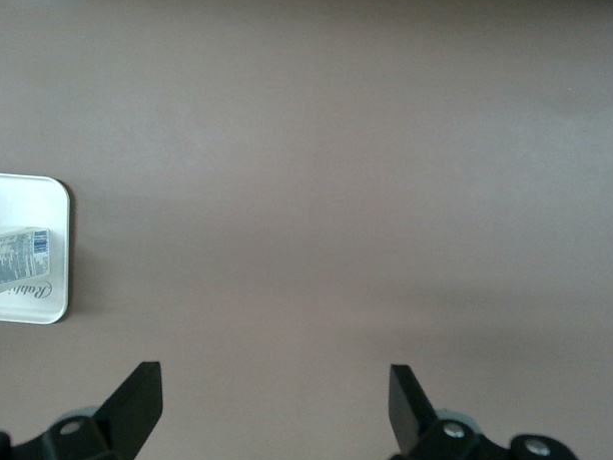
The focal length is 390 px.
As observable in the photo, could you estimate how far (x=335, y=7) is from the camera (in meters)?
0.537

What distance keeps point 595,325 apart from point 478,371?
18.5cm

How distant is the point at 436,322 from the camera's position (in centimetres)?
57.4

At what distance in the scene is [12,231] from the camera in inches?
20.06

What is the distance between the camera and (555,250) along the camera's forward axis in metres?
0.562

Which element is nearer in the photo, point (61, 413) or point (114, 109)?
point (114, 109)

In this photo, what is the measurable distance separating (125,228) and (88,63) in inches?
9.51

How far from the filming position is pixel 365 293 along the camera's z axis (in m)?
0.572

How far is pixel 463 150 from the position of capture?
0.552 meters

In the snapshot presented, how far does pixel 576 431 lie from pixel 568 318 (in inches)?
7.00

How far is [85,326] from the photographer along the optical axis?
0.585 metres

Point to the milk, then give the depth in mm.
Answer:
(13, 253), 509 mm

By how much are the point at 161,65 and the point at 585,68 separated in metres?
0.595

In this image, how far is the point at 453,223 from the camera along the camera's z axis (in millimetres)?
561

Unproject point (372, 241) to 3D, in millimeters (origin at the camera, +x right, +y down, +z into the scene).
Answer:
(95, 16, 565)

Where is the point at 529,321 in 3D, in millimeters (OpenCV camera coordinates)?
(331, 135, 571)

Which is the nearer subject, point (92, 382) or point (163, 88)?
point (163, 88)
